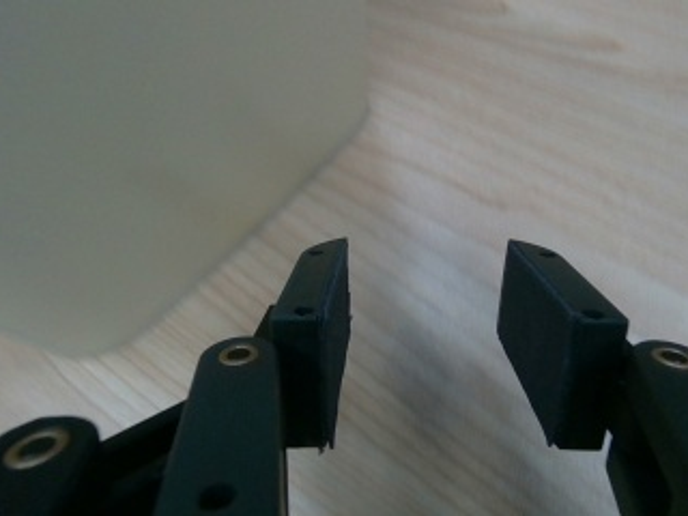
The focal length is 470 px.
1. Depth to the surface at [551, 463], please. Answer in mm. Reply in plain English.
The surface at [551, 463] sits about 113 millimetres away.
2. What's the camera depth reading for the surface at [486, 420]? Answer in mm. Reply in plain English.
119 millimetres or so.
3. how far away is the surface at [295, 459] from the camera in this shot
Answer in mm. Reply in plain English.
That's 121 millimetres.
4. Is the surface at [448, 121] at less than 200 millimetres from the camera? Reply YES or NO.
YES.
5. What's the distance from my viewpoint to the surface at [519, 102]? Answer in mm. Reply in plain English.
About 172 millimetres.
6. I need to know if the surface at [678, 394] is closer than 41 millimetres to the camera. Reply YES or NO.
NO.
